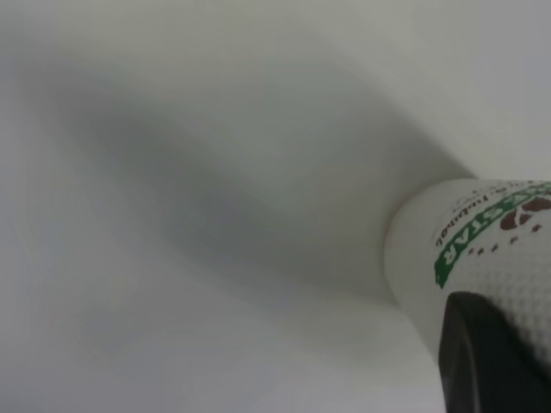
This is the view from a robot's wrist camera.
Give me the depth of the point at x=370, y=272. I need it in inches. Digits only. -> 9.0
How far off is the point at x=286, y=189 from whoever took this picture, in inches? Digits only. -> 8.5
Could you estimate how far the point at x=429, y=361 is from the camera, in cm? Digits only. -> 24.0
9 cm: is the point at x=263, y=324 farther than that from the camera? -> Yes.
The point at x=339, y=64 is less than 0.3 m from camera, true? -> Yes.
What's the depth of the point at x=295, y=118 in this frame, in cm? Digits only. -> 21.1
